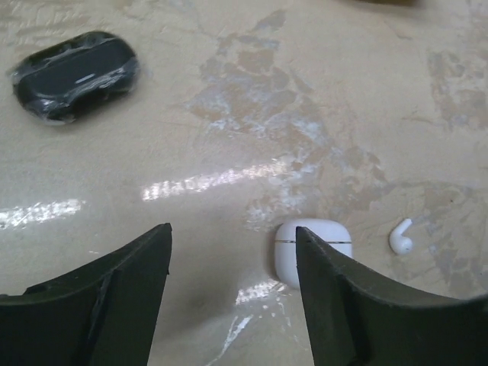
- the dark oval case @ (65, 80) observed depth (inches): 6.1
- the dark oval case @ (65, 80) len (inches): 2.5
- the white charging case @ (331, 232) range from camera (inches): 7.7
